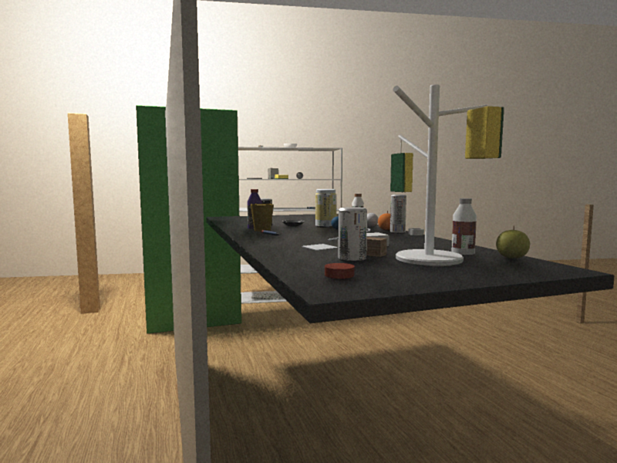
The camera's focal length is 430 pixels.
From this vantage point, how far off is the jar at pixel (325, 207) in inches?

Approx. 65.2 inches

From this vantage point, how far off is the bottle at pixel (464, 228) in inches?

Approx. 42.2 inches

From this vantage point, how far off is the can at pixel (352, 234) in inches?

Approx. 38.3 inches

From this vantage point, how far off is the spot at pixel (203, 138) in inches?

Approx. 97.4 inches

